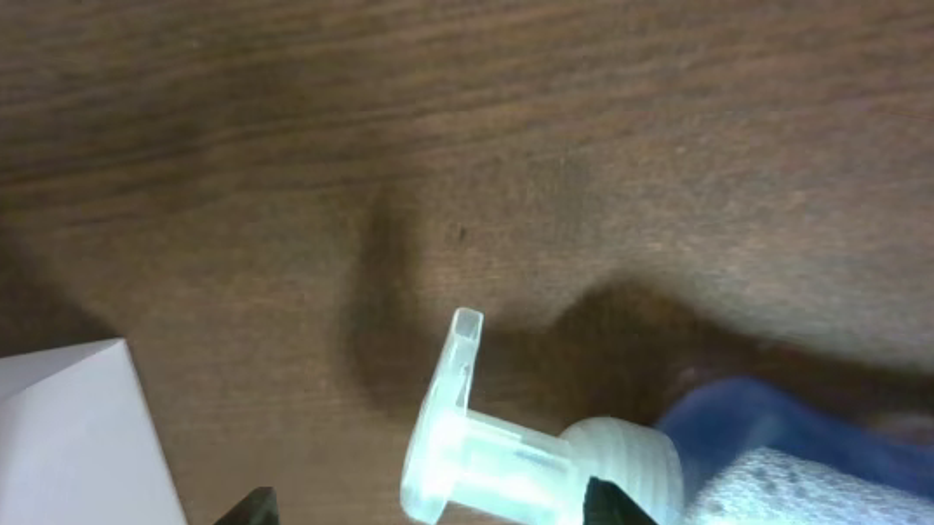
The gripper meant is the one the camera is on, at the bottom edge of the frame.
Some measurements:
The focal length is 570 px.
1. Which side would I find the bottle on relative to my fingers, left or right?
right
